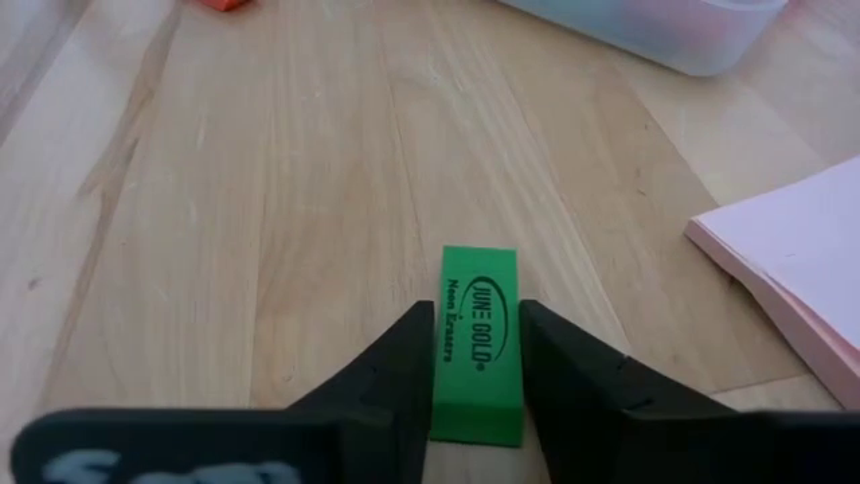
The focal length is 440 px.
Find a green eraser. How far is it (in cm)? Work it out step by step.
Position in the image: (479, 342)
Endpoints: (476, 444), (487, 248)
Apparent span = √((487 - 476)² + (444 - 248)²) = 196 px
True span ≈ 4.5 cm
Distance = focal length × true span / apparent span = 440 × 4.5 / 196 = 10.1 cm
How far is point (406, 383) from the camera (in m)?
0.066
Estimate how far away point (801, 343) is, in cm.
9.7
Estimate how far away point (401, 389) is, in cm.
6.4
